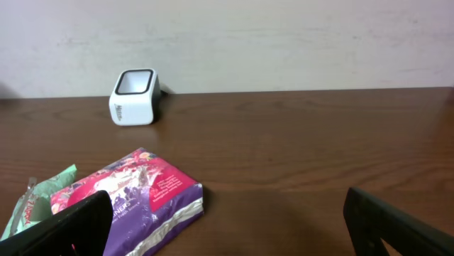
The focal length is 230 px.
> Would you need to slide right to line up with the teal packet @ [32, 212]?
No.
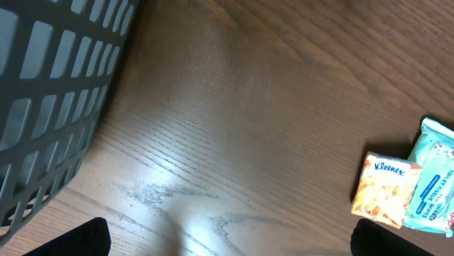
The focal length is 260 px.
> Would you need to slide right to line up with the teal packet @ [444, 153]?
Yes.
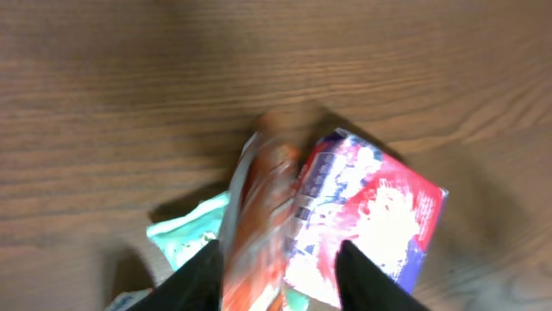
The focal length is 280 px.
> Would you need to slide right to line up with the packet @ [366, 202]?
Yes.
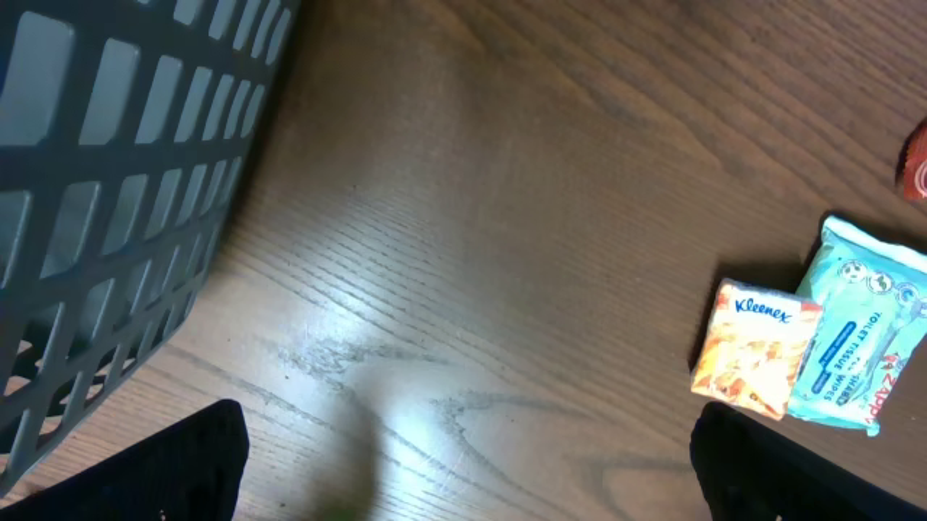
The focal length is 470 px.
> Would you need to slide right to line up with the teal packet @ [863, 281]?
Yes.
